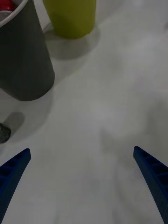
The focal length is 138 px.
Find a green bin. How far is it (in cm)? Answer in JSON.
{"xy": [70, 17], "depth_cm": 41.6}
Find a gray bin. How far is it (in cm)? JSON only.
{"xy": [21, 63], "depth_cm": 27.2}
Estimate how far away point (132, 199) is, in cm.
29.0
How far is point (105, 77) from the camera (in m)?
0.416
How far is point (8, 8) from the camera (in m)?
0.303
